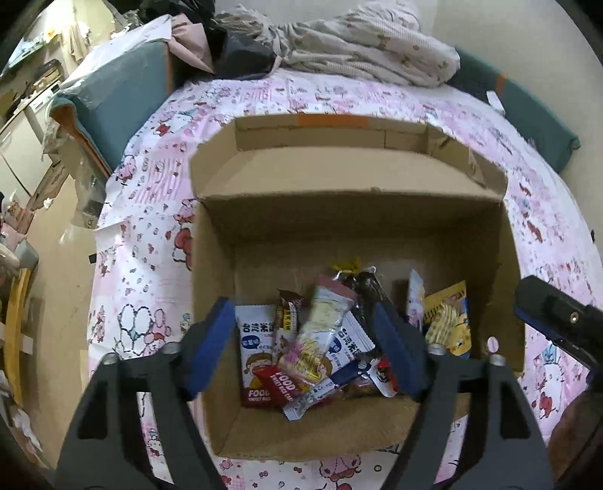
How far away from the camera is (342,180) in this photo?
168 millimetres

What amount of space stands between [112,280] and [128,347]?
0.104m

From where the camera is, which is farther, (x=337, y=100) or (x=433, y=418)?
(x=337, y=100)

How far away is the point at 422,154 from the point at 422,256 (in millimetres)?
164

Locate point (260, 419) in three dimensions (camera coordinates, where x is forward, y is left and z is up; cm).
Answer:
(15.6, 3.7, -15.5)

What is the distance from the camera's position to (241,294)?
8.86 inches

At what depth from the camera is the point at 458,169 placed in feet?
0.766

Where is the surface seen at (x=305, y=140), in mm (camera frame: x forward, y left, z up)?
(293, -2, 137)

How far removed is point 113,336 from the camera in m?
0.203

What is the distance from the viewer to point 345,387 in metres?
0.195

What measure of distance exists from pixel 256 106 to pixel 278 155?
0.323 m

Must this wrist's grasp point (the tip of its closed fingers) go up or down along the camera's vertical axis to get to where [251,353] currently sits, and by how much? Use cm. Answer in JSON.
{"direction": "down", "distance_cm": 7.0}

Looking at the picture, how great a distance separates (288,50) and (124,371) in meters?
1.030

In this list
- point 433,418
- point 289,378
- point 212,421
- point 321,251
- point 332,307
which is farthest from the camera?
point 321,251

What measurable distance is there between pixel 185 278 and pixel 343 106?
0.497 m

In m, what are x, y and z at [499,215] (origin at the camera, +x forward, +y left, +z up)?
(0.174, -0.200, 0.027)

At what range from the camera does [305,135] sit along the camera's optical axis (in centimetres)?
28.9

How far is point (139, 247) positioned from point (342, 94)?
0.594 metres

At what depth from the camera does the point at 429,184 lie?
0.171 metres

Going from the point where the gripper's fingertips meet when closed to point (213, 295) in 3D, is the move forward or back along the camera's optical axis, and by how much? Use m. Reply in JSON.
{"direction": "forward", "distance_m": 0.029}

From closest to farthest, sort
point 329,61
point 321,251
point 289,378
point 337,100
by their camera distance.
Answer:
point 289,378 → point 321,251 → point 337,100 → point 329,61

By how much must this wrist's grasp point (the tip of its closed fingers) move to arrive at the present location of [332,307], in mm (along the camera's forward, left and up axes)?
(68, -26, -24)

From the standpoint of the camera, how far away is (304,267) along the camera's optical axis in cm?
23.7

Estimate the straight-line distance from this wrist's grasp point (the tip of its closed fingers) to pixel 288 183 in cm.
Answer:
8.3

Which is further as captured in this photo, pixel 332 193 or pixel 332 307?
pixel 332 307

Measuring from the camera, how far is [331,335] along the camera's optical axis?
186 mm
